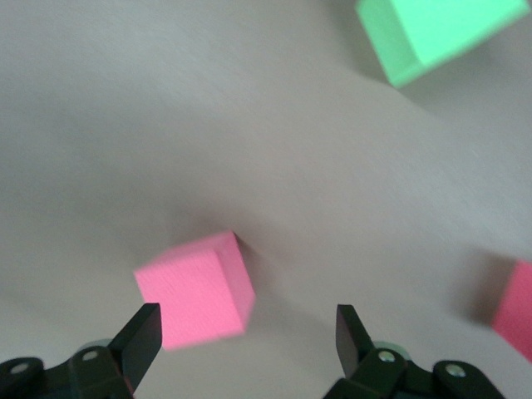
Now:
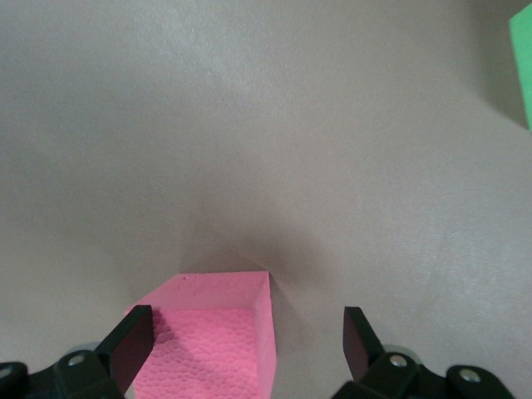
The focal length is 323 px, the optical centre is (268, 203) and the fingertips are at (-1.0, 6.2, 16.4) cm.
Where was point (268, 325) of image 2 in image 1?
[239, 270]
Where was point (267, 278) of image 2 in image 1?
[232, 236]
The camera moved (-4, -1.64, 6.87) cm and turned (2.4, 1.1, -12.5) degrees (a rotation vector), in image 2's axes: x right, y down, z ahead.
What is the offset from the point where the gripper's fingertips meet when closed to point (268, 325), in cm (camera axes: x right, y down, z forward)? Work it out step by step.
Match in image 1: (239, 270)
Lens distortion: small
Without the rotation = (239, 270) rotated by (-2.4, -1.1, 12.5) degrees = (217, 276)
Disparity in x = 217 - 268 = -51 px
Pixels from centre = 217 - 268 = -51 px
Depth = (focal length * move right - pixels from centre * move ahead) / disparity = (323 * (-4) - (-51) * 6.87) / (-51) = (-1292 - (-350.37)) / (-51) = -941.63 / (-51) = 18.5 cm
Right of the camera = (x - centre x) * depth / focal length = (268 - 268) * 18.5 / 323 = 0.0 cm
Down from the camera = (y - centre y) * depth / focal length = (325 - 203) * 18.5 / 323 = 7.0 cm
Offset = (right, down, depth) - fingertips = (0.0, 7.0, 18.5) - (-1.0, 6.2, 16.4) = (1.0, 0.8, 2.1) cm
Between the fingers? no
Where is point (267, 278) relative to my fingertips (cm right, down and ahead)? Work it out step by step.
Match in image 1: (232, 236)
Lens distortion: small
Without the rotation = (232, 236) rotated by (-2.4, -1.1, 12.5) degrees = (218, 240)
Disparity in x = 218 - 267 = -49 px
Pixels from centre = 218 - 268 = -50 px
Depth = (focal length * move right - pixels from centre * move ahead) / disparity = (323 * (-4) - (-50) * 6.87) / (-49) = (-1292 - (-343.5)) / (-49) = -948.5 / (-49) = 19.4 cm
Right of the camera = (x - centre x) * depth / focal length = (267 - 268) * 19.4 / 323 = -0.1 cm
Down from the camera = (y - centre y) * depth / focal length = (278 - 203) * 19.4 / 323 = 4.5 cm
Offset = (right, down, depth) - fingertips = (-0.1, 4.5, 19.4) - (-1.0, 6.2, 16.4) = (0.9, -1.7, 3.0) cm
Between the fingers? no
